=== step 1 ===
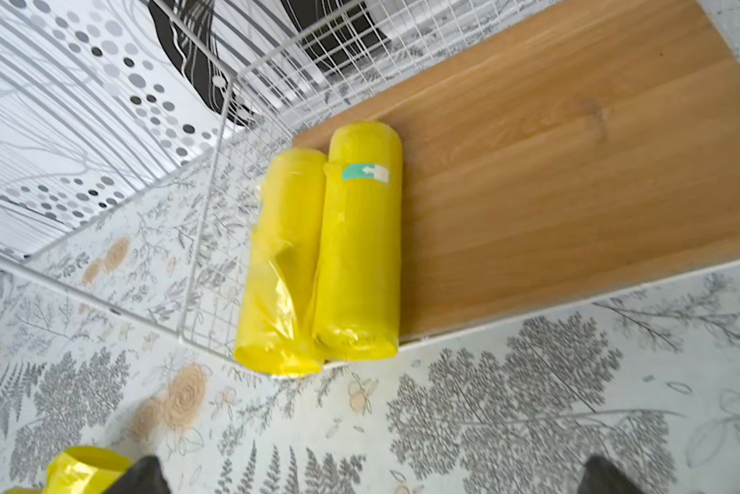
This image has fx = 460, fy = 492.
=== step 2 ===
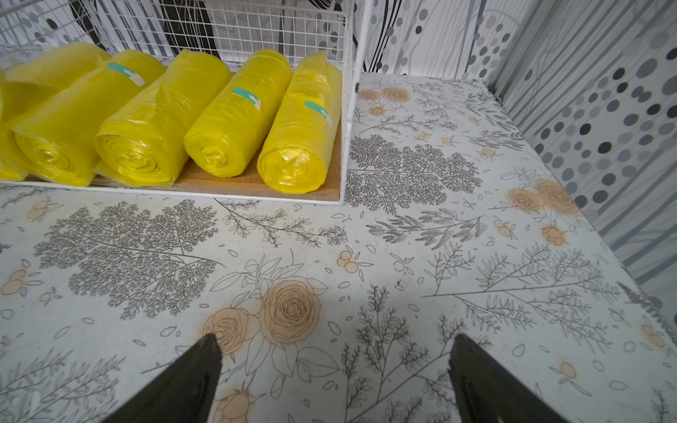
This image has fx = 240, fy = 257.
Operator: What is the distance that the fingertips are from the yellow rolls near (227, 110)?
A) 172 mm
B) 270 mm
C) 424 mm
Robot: A)
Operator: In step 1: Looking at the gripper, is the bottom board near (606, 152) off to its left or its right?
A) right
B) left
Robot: A)
